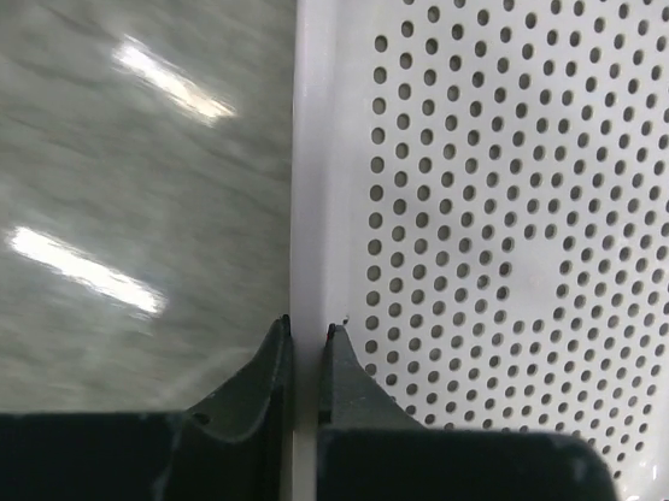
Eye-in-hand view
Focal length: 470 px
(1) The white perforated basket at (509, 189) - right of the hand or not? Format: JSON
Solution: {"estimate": true}
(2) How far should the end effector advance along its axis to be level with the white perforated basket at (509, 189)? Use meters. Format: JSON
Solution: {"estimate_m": 0.084}
